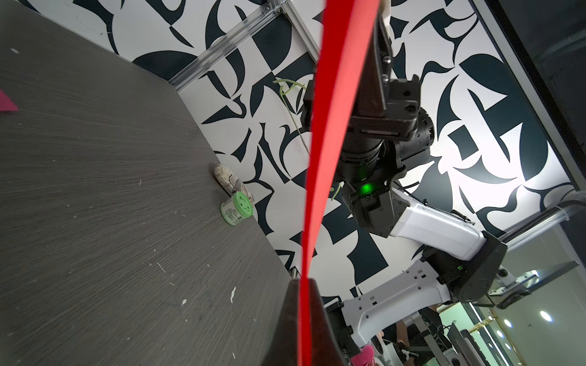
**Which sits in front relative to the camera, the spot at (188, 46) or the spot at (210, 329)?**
The spot at (210, 329)

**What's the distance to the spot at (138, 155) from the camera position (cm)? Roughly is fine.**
37cm

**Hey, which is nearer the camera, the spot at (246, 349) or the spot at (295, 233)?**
The spot at (246, 349)

